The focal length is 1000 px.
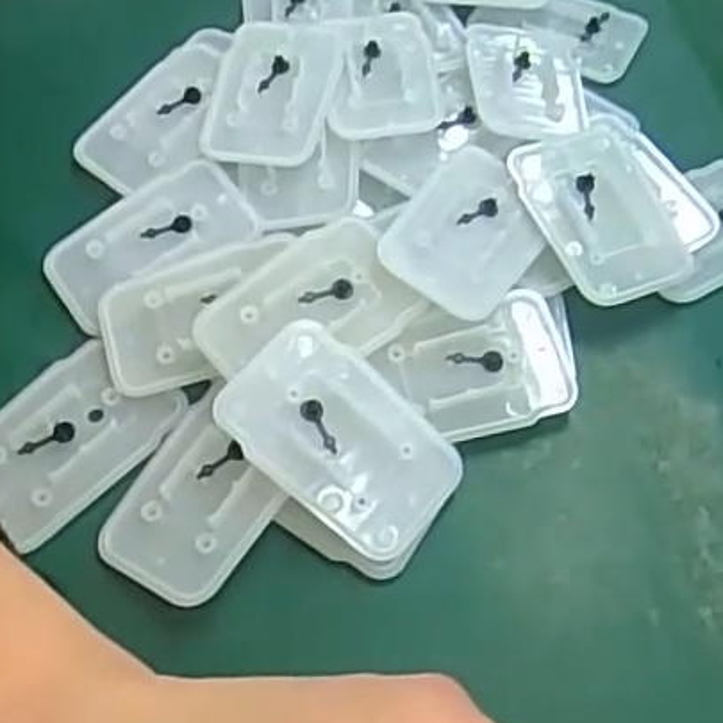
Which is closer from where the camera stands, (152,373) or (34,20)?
(152,373)

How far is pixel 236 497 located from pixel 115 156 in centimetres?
14.9

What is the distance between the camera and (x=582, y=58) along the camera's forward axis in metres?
0.390

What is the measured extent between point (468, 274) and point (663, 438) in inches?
3.15

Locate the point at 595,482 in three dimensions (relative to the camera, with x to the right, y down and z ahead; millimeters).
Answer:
(71, 37, 302)

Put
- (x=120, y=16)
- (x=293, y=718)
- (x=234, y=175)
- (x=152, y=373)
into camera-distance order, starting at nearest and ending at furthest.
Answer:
(x=293, y=718) → (x=152, y=373) → (x=234, y=175) → (x=120, y=16)

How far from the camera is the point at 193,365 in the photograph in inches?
12.40

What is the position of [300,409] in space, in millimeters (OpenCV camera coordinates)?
(-18, 14, 294)

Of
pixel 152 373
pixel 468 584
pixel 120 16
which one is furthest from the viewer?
pixel 120 16

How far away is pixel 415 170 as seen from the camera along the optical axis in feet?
1.136

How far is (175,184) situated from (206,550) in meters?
0.132

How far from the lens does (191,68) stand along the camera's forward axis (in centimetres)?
37.4

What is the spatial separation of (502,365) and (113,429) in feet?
0.400

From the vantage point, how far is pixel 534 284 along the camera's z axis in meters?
0.326

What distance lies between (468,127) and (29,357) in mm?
170

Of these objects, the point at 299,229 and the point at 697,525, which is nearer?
the point at 697,525

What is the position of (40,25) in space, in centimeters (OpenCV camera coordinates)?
(-13.4, -14.0, 41.7)

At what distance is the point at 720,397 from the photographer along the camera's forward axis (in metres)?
0.313

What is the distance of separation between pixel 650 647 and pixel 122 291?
0.197 meters

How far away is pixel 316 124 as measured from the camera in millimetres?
350

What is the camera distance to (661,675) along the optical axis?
10.74 inches

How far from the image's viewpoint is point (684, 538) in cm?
29.2

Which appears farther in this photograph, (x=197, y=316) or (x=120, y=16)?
(x=120, y=16)
